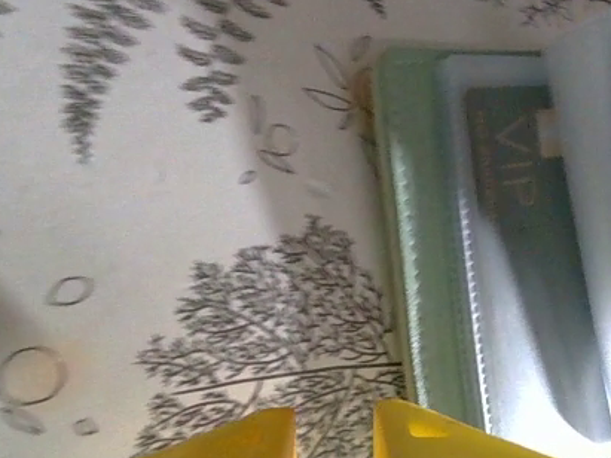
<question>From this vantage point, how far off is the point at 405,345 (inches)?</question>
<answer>Estimated at 4.7 in.</answer>
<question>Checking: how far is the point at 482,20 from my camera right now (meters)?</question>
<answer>Roughly 0.135 m.</answer>
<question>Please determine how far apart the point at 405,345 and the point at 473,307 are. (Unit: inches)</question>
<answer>My estimate is 0.7 in.</answer>
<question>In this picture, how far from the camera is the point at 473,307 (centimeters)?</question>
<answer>It's roughly 12.6 cm from the lens.</answer>
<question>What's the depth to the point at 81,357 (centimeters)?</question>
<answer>Somewhere near 9.3 cm.</answer>
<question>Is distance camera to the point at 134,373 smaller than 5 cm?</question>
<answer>No.</answer>
